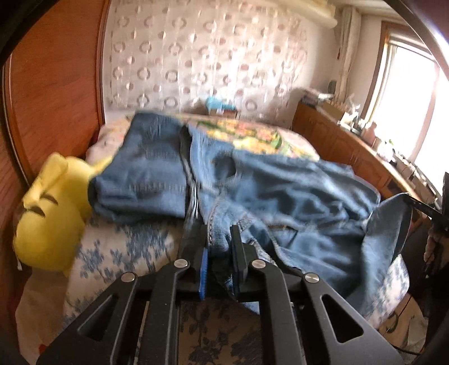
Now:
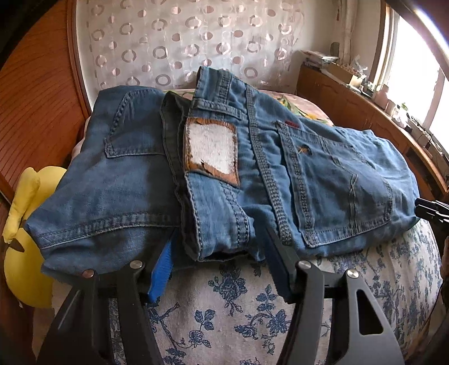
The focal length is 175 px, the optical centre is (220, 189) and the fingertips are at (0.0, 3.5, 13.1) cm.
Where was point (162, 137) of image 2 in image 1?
[180, 151]
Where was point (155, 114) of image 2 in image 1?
[175, 136]
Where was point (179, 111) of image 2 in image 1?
[189, 137]
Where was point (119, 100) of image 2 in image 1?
[150, 121]
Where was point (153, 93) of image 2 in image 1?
[174, 122]
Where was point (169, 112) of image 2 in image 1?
[183, 136]
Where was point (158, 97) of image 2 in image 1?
[178, 125]
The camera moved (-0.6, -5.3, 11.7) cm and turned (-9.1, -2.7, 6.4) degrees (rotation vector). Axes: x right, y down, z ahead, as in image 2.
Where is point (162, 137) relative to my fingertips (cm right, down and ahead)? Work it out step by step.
Match in image 1: (180, 151)
Lens distortion: too large to triangulate
Depth ≈ 16.7 cm
Right of the camera ≈ -5.9 cm
Down from the camera ≈ -5.3 cm
Offset = (right, down, depth) - fingertips = (-5.9, -5.3, 16.7) - (0.0, 3.5, 13.1) = (-5.9, -8.8, 3.6) cm
If I closed now, would that point be between the fingertips? no
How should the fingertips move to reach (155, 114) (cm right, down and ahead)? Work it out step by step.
Match in image 1: (175, 136)
Lens distortion: too large to triangulate
Depth ≈ 19.5 cm
Right of the camera ≈ -8.2 cm
Down from the camera ≈ -9.4 cm
Offset = (right, down, depth) - fingertips = (-8.2, -9.4, 19.5) - (0.0, 3.5, 13.1) = (-8.2, -12.9, 6.4) cm
If I closed now, would that point be between the fingertips? no
